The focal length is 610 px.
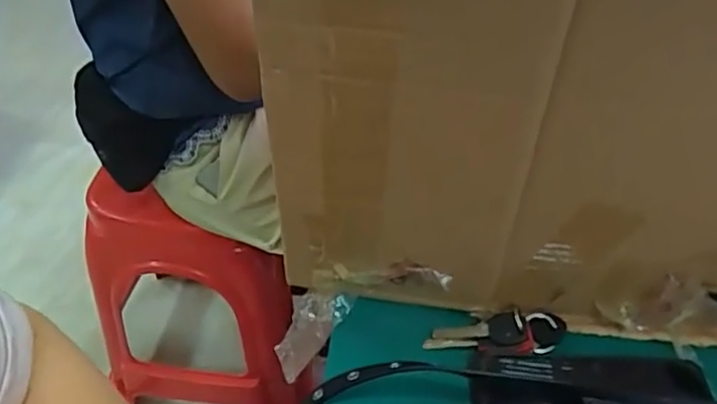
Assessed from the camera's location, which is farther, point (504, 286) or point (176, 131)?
point (176, 131)

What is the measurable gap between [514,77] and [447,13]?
0.052 metres

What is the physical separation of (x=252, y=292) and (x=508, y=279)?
1.951 feet

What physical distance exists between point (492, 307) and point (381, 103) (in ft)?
0.685

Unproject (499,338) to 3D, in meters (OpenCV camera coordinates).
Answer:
(0.106, 0.102, 0.459)

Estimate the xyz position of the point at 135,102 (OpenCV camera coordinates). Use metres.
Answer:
(-0.269, -0.120, 0.737)

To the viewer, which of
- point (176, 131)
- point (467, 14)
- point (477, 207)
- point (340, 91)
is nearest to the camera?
point (467, 14)

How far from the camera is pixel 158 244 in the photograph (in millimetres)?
903

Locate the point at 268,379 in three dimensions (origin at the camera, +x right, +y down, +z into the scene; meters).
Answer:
(-0.155, 0.307, 1.059)

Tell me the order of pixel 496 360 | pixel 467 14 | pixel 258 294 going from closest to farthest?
pixel 467 14, pixel 496 360, pixel 258 294

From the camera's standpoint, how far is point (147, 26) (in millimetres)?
638

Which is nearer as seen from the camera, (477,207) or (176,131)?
(477,207)

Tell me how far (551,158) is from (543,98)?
0.160ft

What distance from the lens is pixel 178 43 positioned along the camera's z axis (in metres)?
0.634

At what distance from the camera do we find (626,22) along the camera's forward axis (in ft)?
0.993

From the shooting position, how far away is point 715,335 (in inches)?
19.11

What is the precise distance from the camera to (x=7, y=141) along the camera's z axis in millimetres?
1610

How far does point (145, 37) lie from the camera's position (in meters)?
0.650

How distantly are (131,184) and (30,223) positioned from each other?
2.862 feet

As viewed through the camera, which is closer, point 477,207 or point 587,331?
point 477,207

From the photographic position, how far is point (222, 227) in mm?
828

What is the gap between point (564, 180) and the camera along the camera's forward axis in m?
0.387

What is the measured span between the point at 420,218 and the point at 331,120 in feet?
0.312
